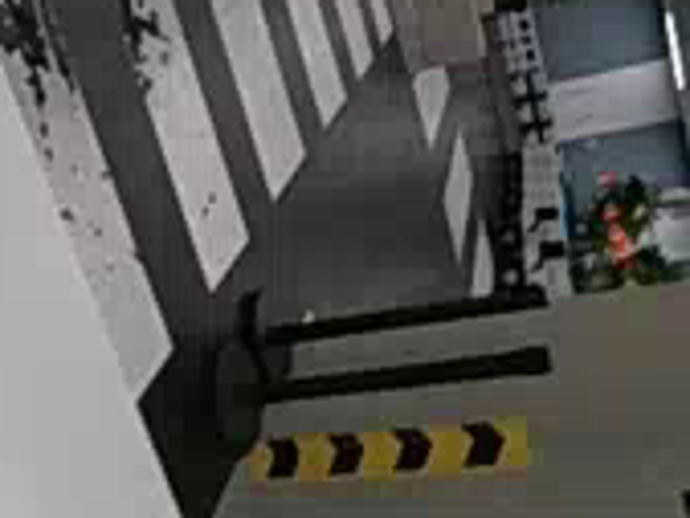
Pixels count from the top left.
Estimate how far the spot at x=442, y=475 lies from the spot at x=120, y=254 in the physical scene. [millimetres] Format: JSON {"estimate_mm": 1069}
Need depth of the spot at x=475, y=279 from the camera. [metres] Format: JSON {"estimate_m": 8.018}
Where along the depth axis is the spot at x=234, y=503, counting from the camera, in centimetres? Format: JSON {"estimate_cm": 253.1}
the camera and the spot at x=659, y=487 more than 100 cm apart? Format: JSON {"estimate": true}
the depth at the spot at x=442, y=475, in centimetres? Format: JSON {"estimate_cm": 251.3}
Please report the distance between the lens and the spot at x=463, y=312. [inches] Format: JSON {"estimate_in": 108.6}
